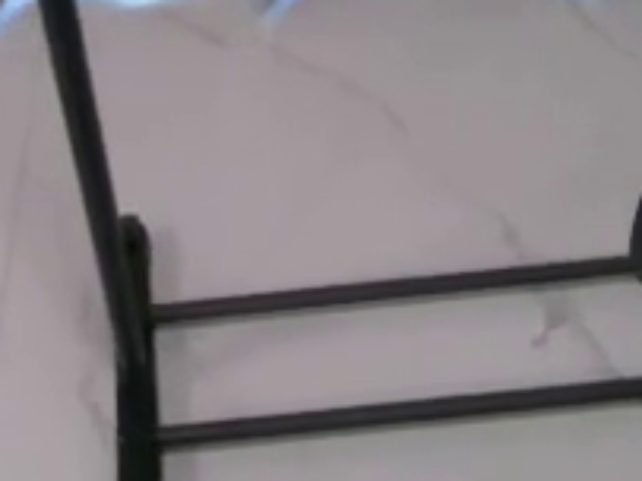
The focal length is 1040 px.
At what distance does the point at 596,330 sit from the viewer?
39.10 inches

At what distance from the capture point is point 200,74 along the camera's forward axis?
1.274 m

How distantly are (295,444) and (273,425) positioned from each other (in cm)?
2.5

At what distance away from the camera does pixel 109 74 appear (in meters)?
1.255

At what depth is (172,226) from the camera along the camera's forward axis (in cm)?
108.2

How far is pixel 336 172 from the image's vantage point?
1146mm

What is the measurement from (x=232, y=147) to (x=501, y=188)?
0.983ft

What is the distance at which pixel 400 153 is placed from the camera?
1.169 metres

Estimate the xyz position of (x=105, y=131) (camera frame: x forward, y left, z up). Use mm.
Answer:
(1176, 251, 128)

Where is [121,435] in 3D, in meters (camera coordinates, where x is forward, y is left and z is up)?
(0.852, 0.168, -0.165)

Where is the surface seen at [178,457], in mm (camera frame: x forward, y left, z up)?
(882, 123, -188)

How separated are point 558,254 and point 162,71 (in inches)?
21.06

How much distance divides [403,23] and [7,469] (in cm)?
78.2

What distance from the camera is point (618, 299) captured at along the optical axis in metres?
1.014

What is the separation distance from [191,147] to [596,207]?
1.450ft

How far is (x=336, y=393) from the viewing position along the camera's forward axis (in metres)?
0.937

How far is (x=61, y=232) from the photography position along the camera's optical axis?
41.88 inches

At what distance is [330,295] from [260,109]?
12.39 inches
